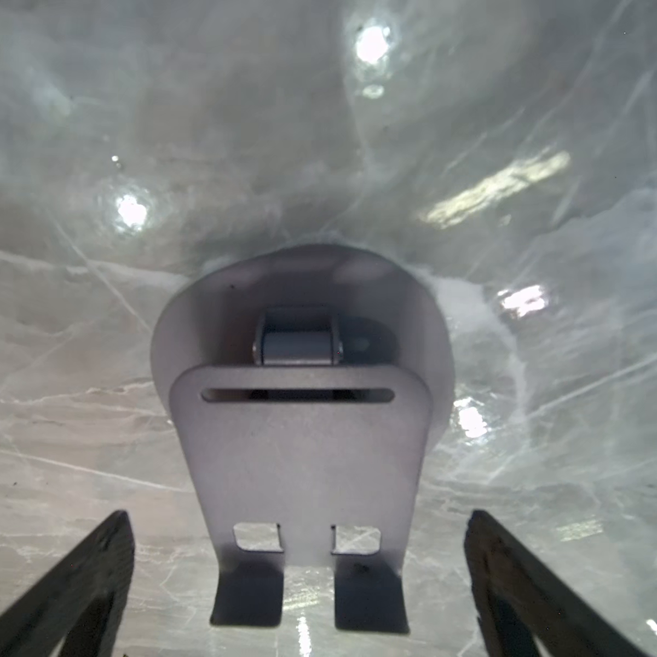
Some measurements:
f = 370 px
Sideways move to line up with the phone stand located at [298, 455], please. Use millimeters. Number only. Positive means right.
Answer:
-1
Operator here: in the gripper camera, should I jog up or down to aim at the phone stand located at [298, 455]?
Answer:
up
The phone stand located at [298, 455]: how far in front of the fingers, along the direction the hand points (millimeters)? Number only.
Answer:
7
